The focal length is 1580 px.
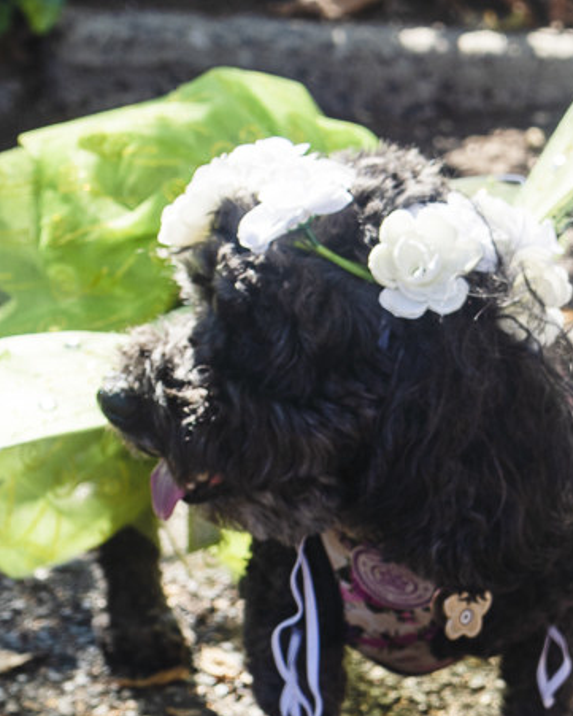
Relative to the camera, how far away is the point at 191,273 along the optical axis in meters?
2.28

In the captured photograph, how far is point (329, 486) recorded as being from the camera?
221 cm

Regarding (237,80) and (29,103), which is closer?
(237,80)

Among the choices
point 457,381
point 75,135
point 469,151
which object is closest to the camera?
point 457,381

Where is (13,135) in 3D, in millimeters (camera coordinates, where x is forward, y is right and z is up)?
(5965, -1013, 821)

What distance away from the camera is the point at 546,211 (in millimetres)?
2356

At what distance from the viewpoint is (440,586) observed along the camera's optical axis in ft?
7.45

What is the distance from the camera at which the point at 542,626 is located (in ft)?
8.29

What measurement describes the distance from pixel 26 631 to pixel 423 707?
88cm

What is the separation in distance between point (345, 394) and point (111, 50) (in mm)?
4177

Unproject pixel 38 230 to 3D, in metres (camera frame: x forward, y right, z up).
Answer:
(2.96, -0.46, 0.23)

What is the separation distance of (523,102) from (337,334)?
3.74m

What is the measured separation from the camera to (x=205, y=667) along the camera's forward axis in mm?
3290

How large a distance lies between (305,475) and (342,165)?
0.46 meters

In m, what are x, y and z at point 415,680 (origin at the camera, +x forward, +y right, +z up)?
(3.22, 0.26, -0.66)

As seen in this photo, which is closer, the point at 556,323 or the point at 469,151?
the point at 556,323

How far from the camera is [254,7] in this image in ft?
20.2

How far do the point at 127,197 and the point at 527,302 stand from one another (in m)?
0.93

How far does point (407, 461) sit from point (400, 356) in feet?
0.48

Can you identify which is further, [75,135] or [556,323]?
[75,135]

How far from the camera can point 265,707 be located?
2602 millimetres

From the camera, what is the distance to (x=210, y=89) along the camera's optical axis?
3.01 meters

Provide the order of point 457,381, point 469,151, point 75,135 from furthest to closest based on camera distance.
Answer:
point 469,151, point 75,135, point 457,381
